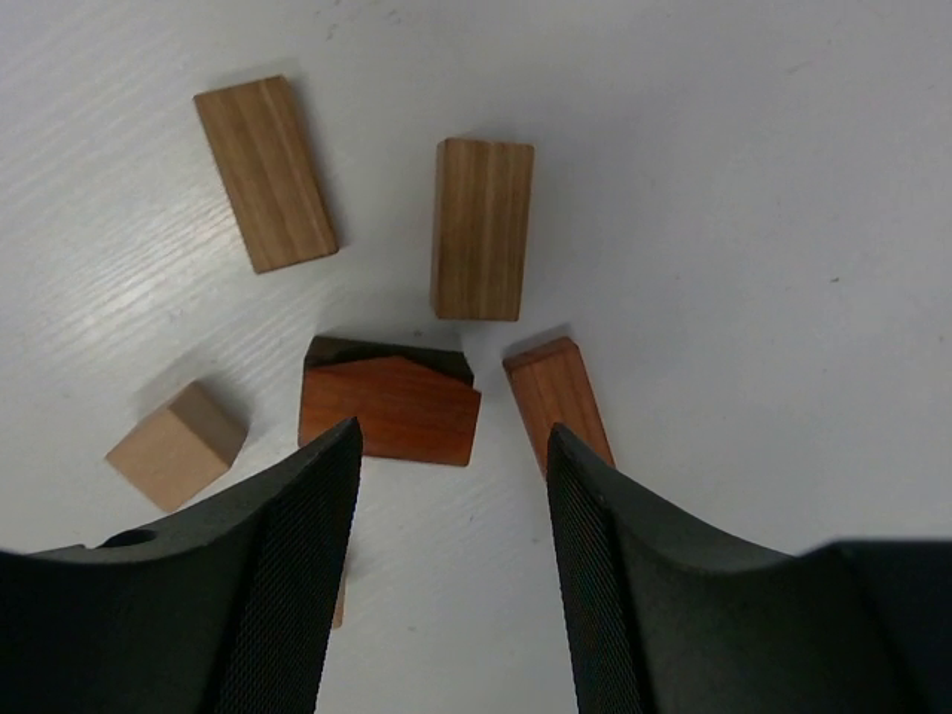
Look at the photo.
### how far away is the reddish cuboid from the gripper's fingertips in x, y and z? use inches and camera axes x right, y down, z forward, measuring from the fingertips.
(1.6, -0.1, 3.3)

